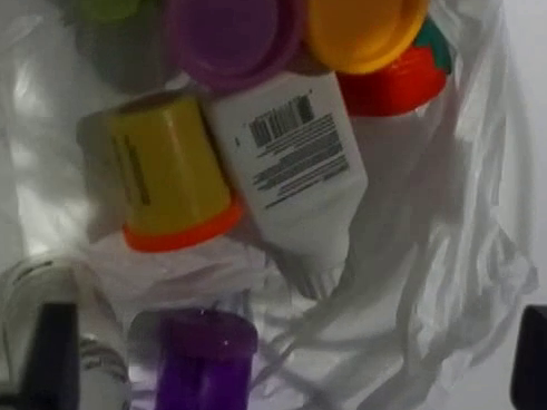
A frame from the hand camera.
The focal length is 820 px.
larger camera distance the orange-lidded cup at (x=368, y=2) or the purple container at (x=203, y=392): purple container
larger camera distance the purple-lidded cup at (x=235, y=17) or the white tube at (x=294, y=160): white tube
larger camera distance the surface at (x=528, y=37) or the yellow cup at (x=171, y=165): surface at (x=528, y=37)
larger camera distance the surface at (x=48, y=168) or the surface at (x=516, y=23): surface at (x=516, y=23)
